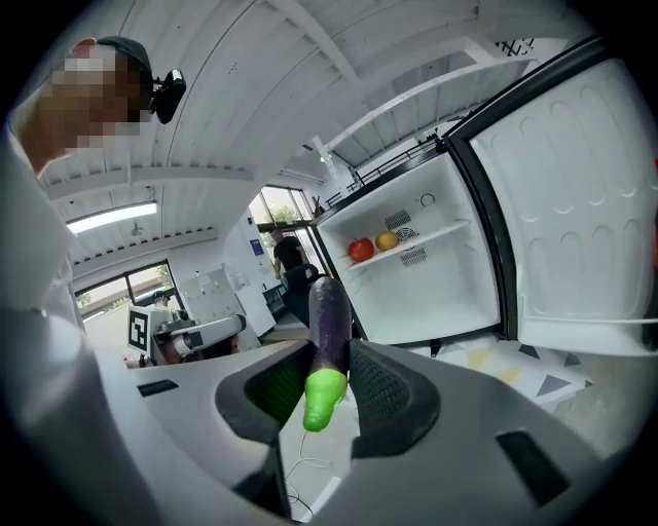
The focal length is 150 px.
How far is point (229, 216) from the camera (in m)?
2.791
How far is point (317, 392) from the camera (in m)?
0.081
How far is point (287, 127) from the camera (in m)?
1.577
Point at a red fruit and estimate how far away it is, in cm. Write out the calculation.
Position in the image: (362, 249)
Opposite edges: (350, 255), (372, 244)
Size in pixels = √((372 - 350)² + (255 - 244)²) = 25 px
Real size ≈ 7.6 cm
Depth = focal length · real size / size in pixels = 150 · 7.6 / 25 = 45.6 cm
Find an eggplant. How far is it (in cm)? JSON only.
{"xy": [330, 312], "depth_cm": 11.6}
